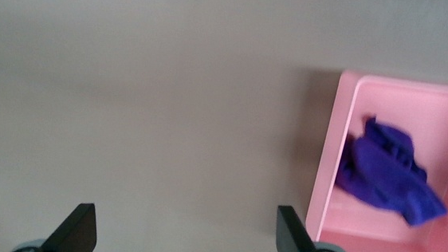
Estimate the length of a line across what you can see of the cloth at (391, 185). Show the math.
Physical span ≈ 11.9 cm
Edges: (380, 209), (412, 144)
Span in pixels = √((412 − 380)² + (209 − 144)²) = 72 px
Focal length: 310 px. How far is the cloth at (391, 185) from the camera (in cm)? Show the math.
Distance = focal length × physical span ÷ span in pixels = 310 × 11.9 ÷ 72 = 51.2 cm
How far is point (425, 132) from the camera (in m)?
0.511
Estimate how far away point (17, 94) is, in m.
0.573
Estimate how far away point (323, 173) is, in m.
0.512
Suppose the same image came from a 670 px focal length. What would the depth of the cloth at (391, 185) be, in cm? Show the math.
Distance = focal length × physical span ÷ span in pixels = 670 × 11.9 ÷ 72 = 110.7 cm
